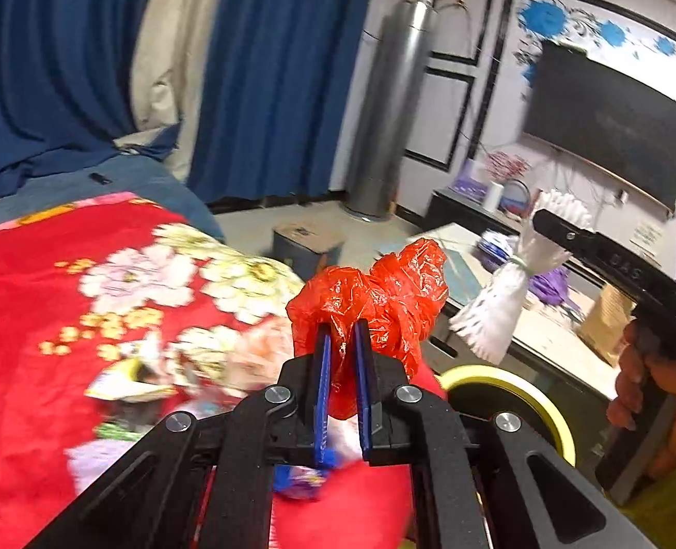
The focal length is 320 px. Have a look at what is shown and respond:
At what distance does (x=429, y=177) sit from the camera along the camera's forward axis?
2417mm

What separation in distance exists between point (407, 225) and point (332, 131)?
3.238 ft

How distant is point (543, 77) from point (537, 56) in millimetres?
205

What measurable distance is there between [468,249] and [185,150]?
1523 millimetres

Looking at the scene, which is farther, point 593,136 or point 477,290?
point 593,136

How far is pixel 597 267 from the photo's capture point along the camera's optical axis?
5.52 inches

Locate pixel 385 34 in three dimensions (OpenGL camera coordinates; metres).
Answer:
(0.365, 1.827, -1.906)

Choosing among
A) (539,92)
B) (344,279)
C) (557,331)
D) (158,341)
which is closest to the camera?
(344,279)

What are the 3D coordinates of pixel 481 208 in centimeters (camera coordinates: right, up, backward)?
(94.1, 42.5, -190.4)

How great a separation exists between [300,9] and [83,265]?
6.433ft

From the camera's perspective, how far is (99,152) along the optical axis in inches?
43.07

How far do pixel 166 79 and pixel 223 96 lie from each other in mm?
395

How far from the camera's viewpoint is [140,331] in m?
0.304

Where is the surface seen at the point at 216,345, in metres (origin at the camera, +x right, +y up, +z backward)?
(-0.134, -0.079, -0.327)

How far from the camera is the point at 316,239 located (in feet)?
4.668

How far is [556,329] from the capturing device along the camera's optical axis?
80.2 cm

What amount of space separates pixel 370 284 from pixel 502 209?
7.374ft

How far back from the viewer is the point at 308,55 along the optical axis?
5.581ft

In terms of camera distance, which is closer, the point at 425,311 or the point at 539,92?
the point at 425,311

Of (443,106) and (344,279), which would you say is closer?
(344,279)

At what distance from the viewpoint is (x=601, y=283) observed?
137.0 cm

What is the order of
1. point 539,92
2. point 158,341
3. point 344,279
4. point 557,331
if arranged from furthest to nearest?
point 539,92 > point 557,331 > point 158,341 > point 344,279

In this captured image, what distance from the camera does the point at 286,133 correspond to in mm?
1949
